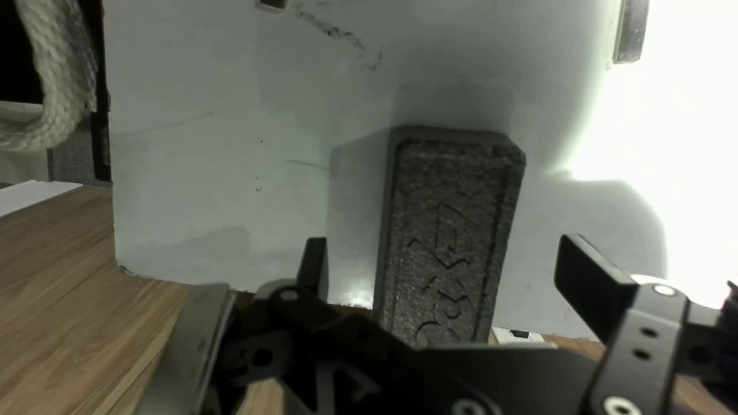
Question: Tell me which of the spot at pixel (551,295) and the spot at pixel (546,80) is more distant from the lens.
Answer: the spot at pixel (551,295)

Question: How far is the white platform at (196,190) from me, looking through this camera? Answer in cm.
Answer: 19.6cm

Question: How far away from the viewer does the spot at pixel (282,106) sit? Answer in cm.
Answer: 18.2cm

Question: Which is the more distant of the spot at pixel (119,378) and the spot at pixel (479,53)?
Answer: the spot at pixel (119,378)

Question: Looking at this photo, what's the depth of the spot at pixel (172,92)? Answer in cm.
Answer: 18.4cm

